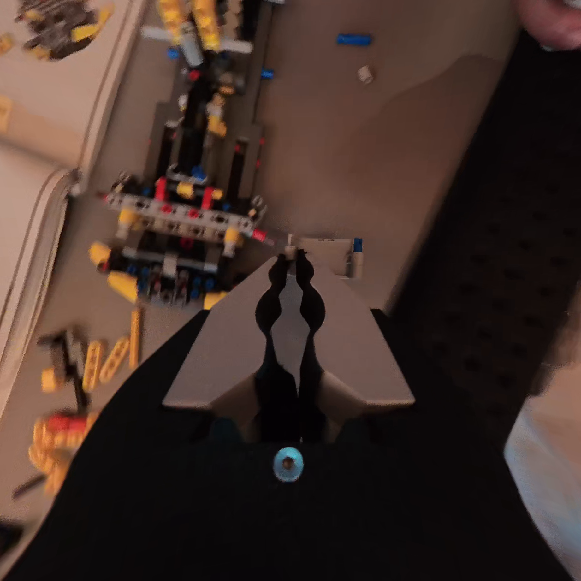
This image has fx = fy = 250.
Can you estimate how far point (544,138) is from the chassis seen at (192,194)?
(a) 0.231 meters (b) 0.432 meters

(a) 0.231 meters

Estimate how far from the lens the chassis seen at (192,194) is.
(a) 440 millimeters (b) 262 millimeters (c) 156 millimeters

(c) 156 millimeters

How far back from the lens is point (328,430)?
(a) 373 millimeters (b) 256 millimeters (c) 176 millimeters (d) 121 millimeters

(c) 176 millimeters

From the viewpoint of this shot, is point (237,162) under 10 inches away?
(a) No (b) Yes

(b) Yes

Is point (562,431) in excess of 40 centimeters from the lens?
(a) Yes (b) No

(b) No

